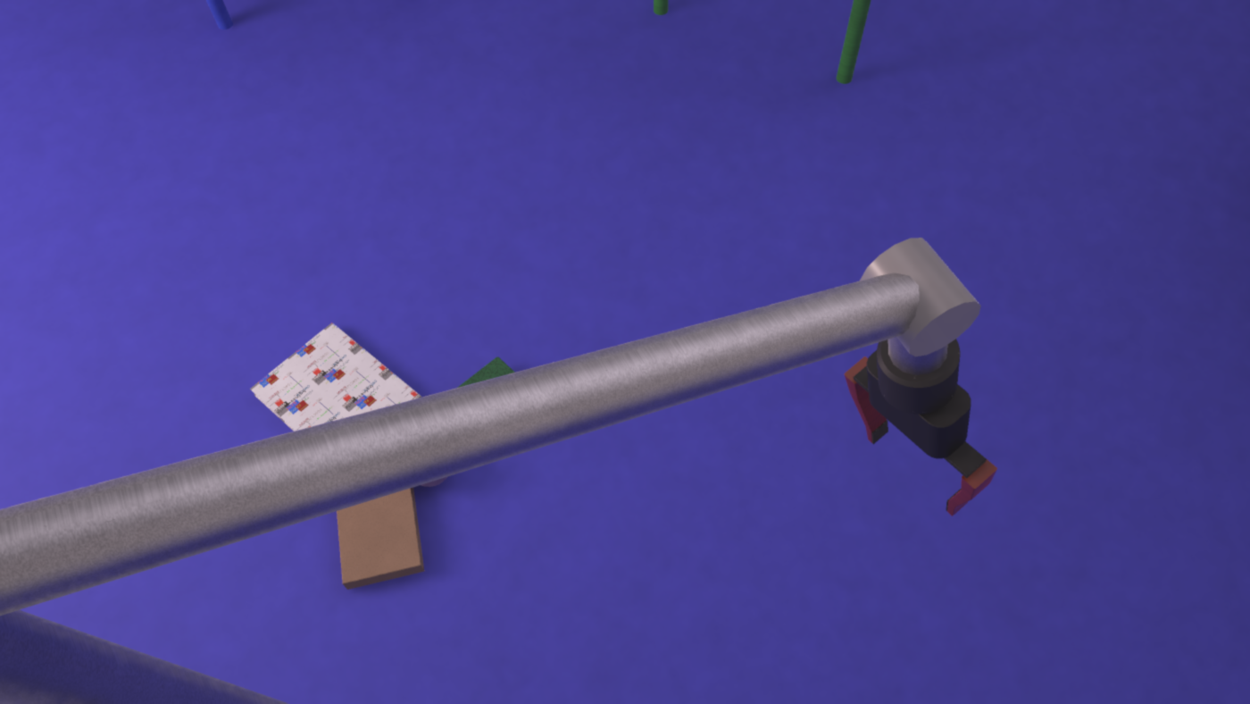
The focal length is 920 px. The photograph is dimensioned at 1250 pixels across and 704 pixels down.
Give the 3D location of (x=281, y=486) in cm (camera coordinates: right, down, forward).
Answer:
(-14.7, 5.8, 39.4)

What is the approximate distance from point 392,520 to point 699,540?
39.5cm

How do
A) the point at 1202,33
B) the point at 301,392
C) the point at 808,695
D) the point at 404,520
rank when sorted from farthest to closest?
the point at 1202,33 → the point at 301,392 → the point at 404,520 → the point at 808,695

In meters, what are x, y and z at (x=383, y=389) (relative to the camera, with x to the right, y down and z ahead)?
(-0.339, 0.053, 1.292)

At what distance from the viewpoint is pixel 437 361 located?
1.337 metres

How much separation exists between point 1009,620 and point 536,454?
2.076 feet

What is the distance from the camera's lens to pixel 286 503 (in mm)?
396

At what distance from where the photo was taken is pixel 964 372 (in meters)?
1.313

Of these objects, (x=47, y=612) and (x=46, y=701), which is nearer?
(x=46, y=701)

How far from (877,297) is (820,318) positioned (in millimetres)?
47

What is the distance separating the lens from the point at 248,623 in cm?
113.4

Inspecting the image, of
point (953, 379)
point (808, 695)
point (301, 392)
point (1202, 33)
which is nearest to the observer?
point (953, 379)

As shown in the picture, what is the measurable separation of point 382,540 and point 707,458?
437 millimetres

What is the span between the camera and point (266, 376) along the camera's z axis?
51.48 inches

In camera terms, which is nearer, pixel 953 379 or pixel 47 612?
pixel 953 379

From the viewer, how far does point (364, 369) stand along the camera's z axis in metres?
1.311

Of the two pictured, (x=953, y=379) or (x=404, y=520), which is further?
(x=404, y=520)

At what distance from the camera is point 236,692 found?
568 mm

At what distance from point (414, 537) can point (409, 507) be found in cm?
4.2

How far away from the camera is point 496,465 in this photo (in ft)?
4.085

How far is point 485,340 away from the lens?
4.446 feet

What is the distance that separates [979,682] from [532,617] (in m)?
0.536

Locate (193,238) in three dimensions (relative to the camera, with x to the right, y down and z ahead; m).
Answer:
(-0.691, -0.182, 1.471)
